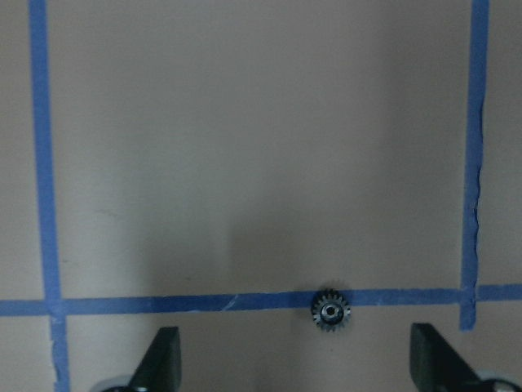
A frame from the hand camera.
Operator: What's the remaining forward stroke to the small black bearing gear (meters)? Digits only.
Robot: 0.059
Operator: Is the small black bearing gear right of the gripper or left of it?
Robot: right
